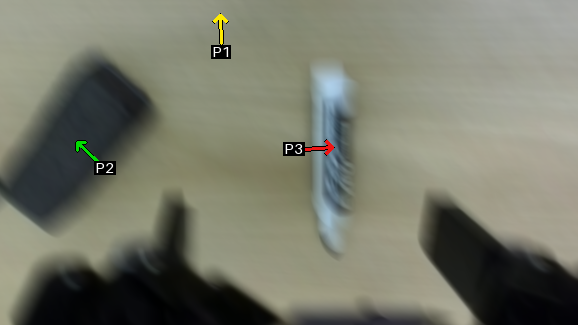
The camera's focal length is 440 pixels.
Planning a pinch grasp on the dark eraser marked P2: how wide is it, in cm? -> 5.2 centimeters
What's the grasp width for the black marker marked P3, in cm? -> 1.7 centimeters
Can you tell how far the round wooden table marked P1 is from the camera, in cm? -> 25.6 centimeters
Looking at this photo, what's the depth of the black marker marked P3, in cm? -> 25.2 centimeters
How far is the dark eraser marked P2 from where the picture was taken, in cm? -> 28.1 centimeters
